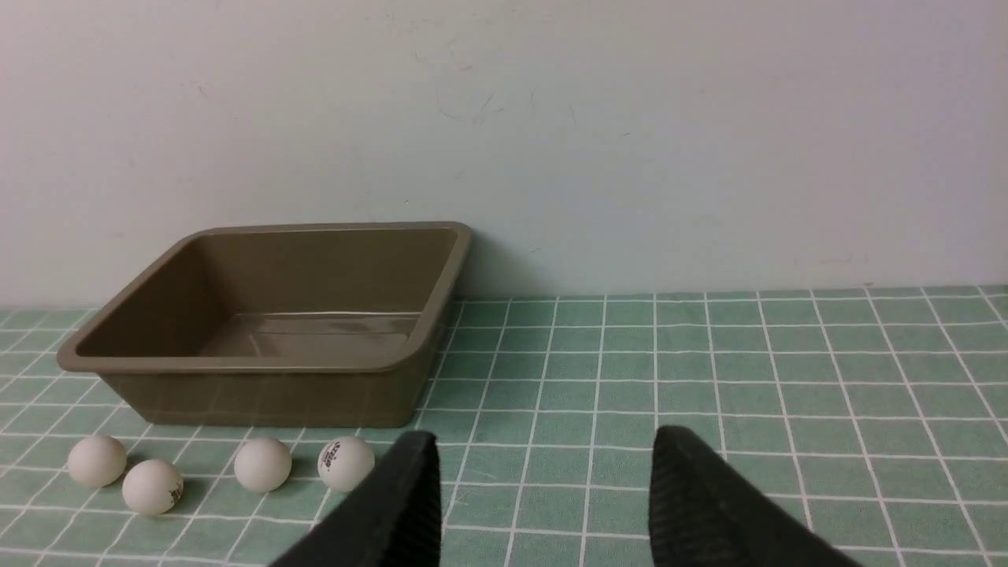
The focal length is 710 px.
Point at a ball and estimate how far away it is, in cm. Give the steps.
Pixel: (348, 455)
Edges: (324, 482), (365, 442)
Size in pixels = sqrt((365 - 324)^2 + (482 - 442)^2) = 57 px
Actual size: about 4.0 cm
Depth = focal length * actual size / size in pixels = 710 * 4.0 / 57 = 49.8 cm
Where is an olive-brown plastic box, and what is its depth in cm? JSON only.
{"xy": [274, 329], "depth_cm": 74.2}
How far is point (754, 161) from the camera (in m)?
0.62
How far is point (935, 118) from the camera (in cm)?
58.3
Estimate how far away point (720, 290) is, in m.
0.70
